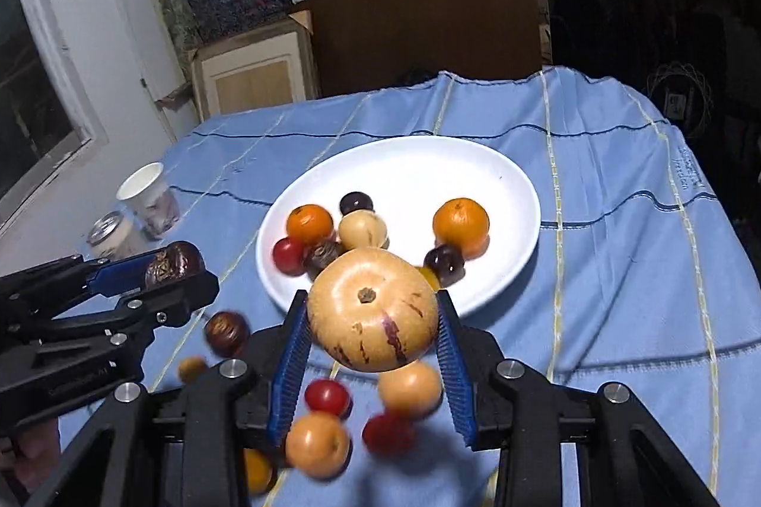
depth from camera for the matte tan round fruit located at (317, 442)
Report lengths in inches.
7.0 in
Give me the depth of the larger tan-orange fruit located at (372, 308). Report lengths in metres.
0.102 m
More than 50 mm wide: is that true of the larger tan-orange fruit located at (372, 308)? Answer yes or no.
No
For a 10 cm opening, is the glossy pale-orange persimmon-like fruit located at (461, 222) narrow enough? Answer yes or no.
Yes
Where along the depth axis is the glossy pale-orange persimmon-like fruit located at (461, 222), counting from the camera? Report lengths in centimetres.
28.5 cm
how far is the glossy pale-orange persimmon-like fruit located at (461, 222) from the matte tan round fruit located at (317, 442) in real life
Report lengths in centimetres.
19.3 cm
